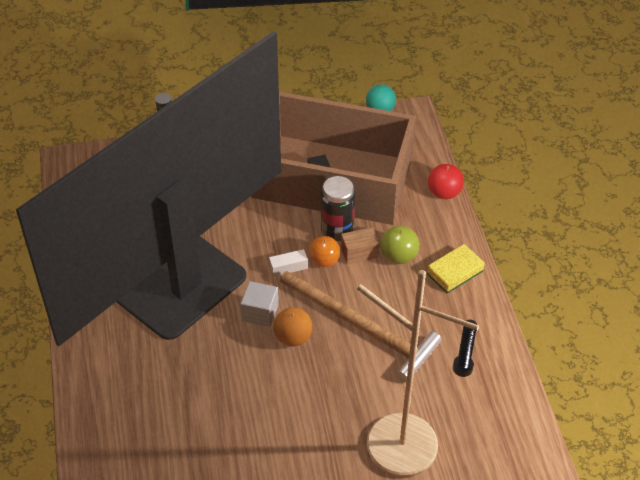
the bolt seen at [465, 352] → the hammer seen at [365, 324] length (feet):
1.5
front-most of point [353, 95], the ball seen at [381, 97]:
ball seen at [381, 97]
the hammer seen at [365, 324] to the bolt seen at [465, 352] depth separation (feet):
1.4
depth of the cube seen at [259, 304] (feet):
6.8
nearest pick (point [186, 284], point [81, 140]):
point [186, 284]
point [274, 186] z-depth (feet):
7.5
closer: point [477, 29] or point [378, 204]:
point [378, 204]
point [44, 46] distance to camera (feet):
12.9
